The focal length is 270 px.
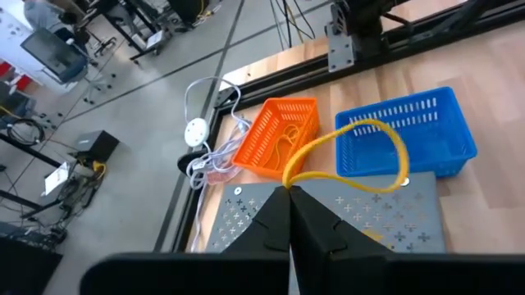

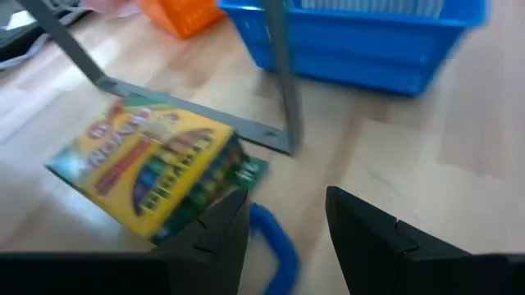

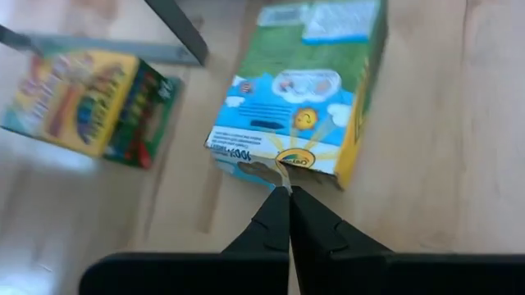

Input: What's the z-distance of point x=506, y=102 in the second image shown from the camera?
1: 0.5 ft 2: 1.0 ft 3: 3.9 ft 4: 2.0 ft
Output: 1
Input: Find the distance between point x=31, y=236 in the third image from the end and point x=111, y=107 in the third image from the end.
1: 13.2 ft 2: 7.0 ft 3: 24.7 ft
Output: 2
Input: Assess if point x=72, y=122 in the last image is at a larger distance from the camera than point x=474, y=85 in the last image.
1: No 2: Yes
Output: 2
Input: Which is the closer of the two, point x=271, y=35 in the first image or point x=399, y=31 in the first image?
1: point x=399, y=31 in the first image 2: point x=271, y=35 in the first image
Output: 1
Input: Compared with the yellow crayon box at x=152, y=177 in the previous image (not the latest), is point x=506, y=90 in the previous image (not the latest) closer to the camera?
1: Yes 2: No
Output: 2
